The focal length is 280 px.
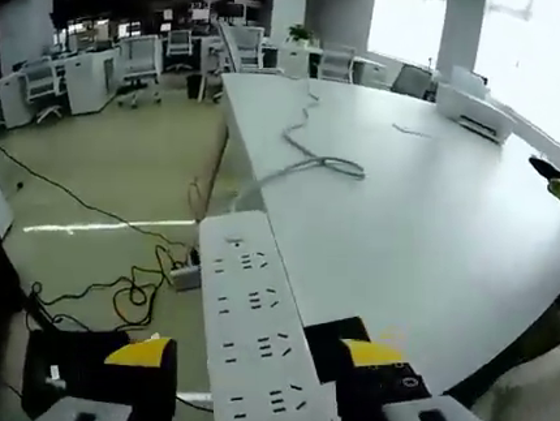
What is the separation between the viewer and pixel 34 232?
42.19 inches

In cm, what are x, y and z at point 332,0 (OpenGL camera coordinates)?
(119.7, 422.2, -427.6)

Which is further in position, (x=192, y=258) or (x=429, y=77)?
(x=429, y=77)

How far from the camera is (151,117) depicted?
253.3cm

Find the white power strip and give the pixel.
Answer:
(254, 321)

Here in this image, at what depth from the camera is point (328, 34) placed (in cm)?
471.2

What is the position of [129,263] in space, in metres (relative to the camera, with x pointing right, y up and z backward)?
(-0.664, -0.239, -1.068)

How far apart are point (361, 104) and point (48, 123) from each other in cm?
353.3

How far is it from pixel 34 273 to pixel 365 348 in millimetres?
1450

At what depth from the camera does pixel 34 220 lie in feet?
3.731

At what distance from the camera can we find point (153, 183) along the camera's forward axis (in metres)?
1.595

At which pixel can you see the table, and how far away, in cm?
(430, 227), 34.3 cm

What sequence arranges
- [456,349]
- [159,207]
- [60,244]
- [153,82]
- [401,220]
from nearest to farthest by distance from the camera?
[456,349]
[401,220]
[60,244]
[159,207]
[153,82]

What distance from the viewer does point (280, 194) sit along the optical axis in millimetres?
351

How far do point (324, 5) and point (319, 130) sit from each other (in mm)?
5795

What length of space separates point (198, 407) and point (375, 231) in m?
0.790

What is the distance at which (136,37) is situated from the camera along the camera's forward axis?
2607mm

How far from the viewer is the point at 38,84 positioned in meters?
2.026

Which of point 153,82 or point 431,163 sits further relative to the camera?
point 153,82
